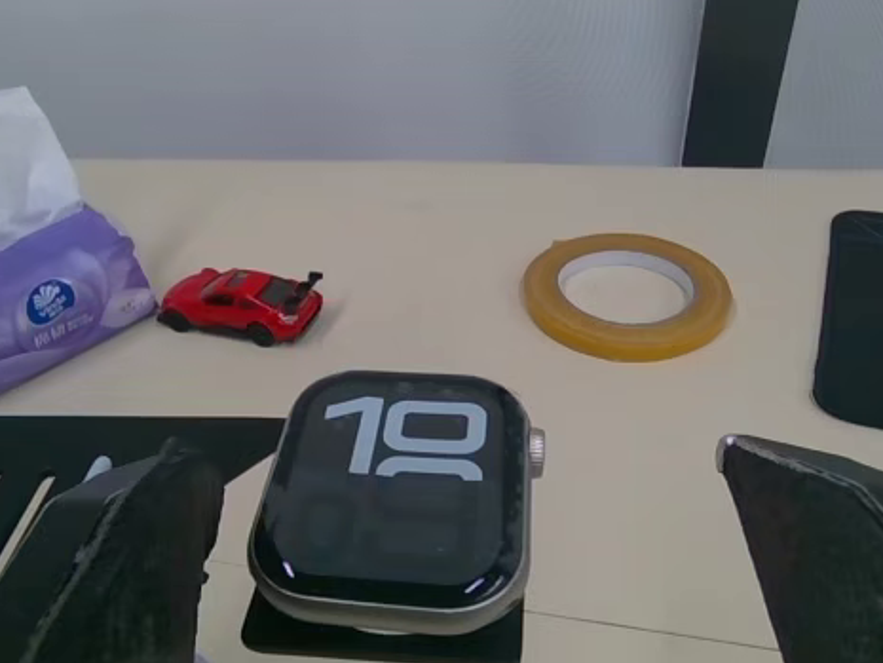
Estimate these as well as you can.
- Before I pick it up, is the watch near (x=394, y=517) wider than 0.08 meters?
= No.
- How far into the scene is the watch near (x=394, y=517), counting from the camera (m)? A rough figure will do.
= 0.10
